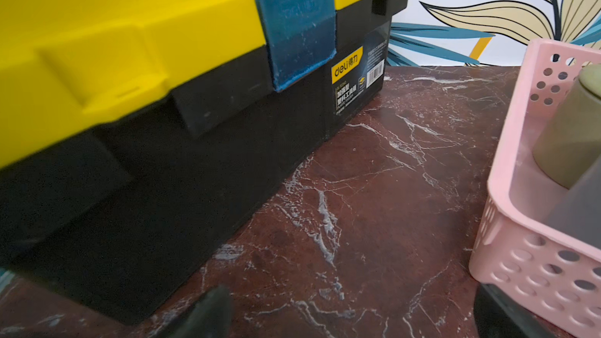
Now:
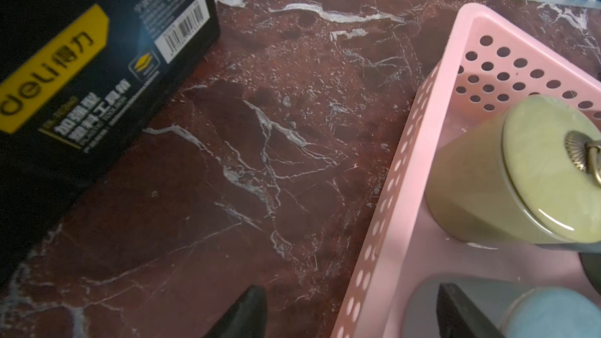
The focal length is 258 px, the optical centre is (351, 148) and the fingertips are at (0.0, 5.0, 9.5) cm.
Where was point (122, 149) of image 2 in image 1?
[341, 126]
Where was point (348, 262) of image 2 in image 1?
[481, 195]
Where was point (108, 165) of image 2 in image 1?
[334, 133]
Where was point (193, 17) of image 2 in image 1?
[379, 69]
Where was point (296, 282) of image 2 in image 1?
[444, 200]
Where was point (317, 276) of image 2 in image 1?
[459, 200]
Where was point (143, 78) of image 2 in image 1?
[359, 89]
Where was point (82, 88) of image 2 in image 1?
[348, 79]
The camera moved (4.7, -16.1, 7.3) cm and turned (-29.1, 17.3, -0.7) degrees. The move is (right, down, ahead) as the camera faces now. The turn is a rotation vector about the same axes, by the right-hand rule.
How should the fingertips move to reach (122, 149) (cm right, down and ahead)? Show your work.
Same point in image 1: (341, 126)
Lens distortion: small
With the camera's turn undone = (341, 126) rotated by (29.1, -17.3, 0.7) degrees = (248, -35)
Parallax in y = -35 - 149 = -184 px
Pixels from centre = -35 - 148 = -183 px
Depth = (focal length * move down - pixels from centre * move ahead) / parallax = (258 * (-16.1) - (-183) * 7.3) / (-184) = (-4153.8 - (-1335.9)) / (-184) = -2817.9 / (-184) = 15.3 cm
Right of the camera = (x - centre x) * depth / focal length = (122 - 351) * 15.3 / 258 = -13.6 cm
Down from the camera = (y - centre y) * depth / focal length = (149 - 148) * 15.3 / 258 = 0.1 cm
From the fingertips = (right, down, depth) - fingertips = (-13.6, 0.1, 15.3) - (0.0, 5.0, 9.5) = (-13.6, -4.9, 5.8) cm
Between the fingers? no
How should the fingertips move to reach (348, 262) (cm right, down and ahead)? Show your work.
Same point in image 1: (481, 195)
Lens distortion: small
With the camera's turn undone = (481, 195) rotated by (29.1, -17.3, 0.7) degrees = (396, 62)
Parallax in y = 62 - 262 = -200 px
Pixels from centre = 62 - 148 = -86 px
Depth = (focal length * move down - pixels from centre * move ahead) / parallax = (258 * (-16.1) - (-86) * 7.3) / (-200) = (-4153.8 - (-627.8)) / (-200) = -3526 / (-200) = 17.6 cm
Right of the camera ~ -0.2 cm
Down from the camera ~ 7.3 cm
From the fingertips = (right, down, depth) - fingertips = (-0.2, 7.3, 17.6) - (0.0, 5.0, 9.5) = (-0.2, 2.3, 8.1) cm
Between the fingers? no
